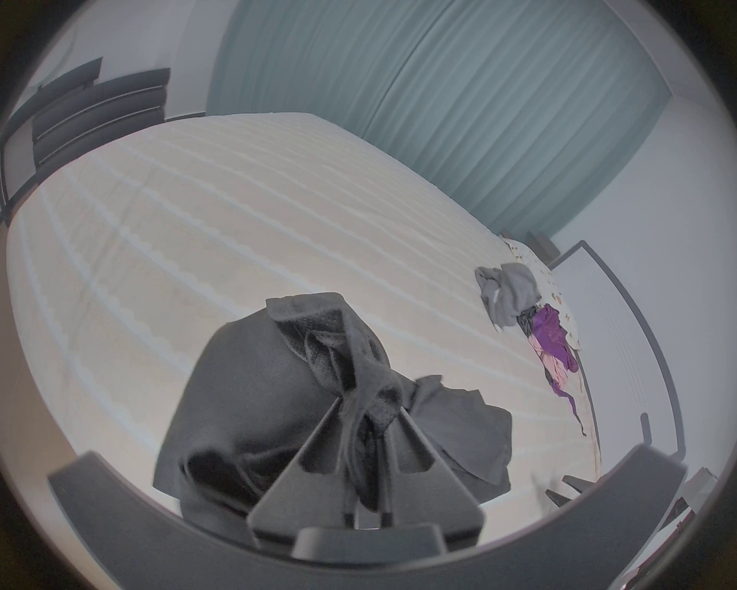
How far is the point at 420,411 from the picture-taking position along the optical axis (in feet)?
0.64

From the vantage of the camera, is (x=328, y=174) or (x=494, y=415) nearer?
(x=494, y=415)

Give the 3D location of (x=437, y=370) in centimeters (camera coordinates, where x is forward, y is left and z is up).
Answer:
(27.7, -10.4, -11.1)

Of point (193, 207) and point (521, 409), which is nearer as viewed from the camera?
point (193, 207)

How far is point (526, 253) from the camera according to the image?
3.301 ft

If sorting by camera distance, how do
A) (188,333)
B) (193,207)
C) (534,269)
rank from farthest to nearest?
(534,269) → (193,207) → (188,333)

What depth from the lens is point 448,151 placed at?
112.1 centimetres

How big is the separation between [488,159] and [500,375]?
143.3cm

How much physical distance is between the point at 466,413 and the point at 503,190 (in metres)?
1.59

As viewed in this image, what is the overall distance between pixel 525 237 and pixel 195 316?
201.1cm

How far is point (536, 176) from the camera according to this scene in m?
1.02

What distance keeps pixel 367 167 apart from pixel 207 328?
0.73 meters

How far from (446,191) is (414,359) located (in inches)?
57.32

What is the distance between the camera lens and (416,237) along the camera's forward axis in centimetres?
48.4

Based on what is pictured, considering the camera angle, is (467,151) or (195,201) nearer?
(195,201)

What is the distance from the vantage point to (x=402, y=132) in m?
1.11

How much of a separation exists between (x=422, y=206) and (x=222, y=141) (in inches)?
25.55

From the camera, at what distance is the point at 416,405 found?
19.5 centimetres

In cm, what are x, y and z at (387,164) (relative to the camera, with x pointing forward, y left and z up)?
(82.6, -9.4, 61.2)

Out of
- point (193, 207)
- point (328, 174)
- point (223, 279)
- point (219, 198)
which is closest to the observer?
point (223, 279)

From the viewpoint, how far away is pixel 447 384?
270mm

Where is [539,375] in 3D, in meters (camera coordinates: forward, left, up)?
(0.434, -0.490, -0.228)

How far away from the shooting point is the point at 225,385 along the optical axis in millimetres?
137
